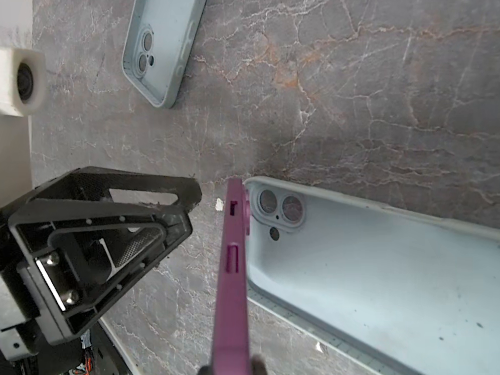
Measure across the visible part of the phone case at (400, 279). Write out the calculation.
True size ≈ 7.9 cm
Edge pixels: (377, 374), (417, 212)
Apparent size = √((417 − 377)² + (374 − 212)²) = 167 px
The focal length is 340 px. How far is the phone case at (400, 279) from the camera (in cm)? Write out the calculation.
Depth = focal length × true size ÷ apparent size = 340 × 7.9 ÷ 167 = 16.1 cm
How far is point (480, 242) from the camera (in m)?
0.133
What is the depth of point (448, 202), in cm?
14.0
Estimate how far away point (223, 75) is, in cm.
22.8
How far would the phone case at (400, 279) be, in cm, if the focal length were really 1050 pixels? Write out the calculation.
Depth = focal length × true size ÷ apparent size = 1050 × 7.9 ÷ 167 = 49.7 cm
